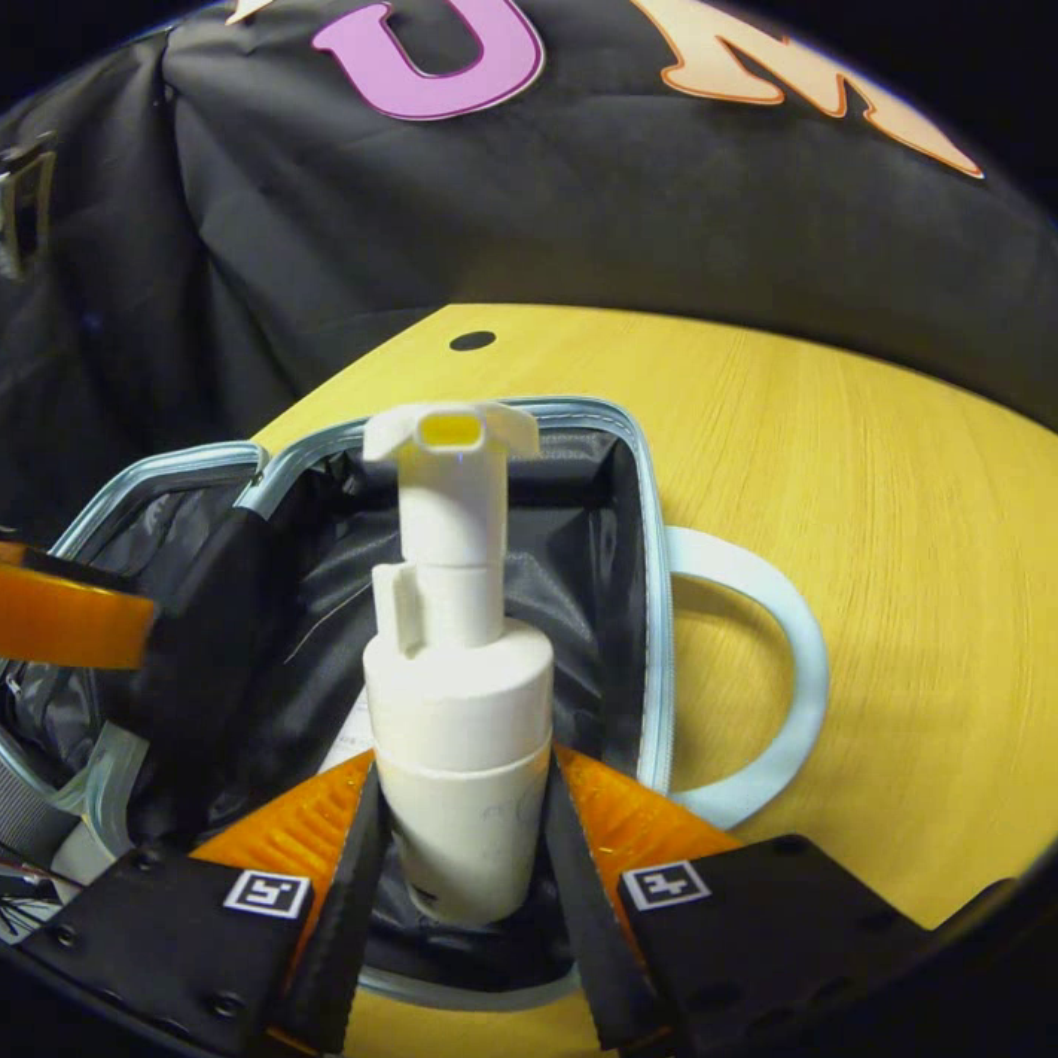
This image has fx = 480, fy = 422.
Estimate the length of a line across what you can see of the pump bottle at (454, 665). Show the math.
Actual size ≈ 3.9 cm
Opposite edges: (363, 665), (554, 665)
Apparent size = 554 - 363 = 191 px
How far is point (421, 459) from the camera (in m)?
0.09
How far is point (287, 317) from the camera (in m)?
0.86
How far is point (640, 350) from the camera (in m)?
0.46
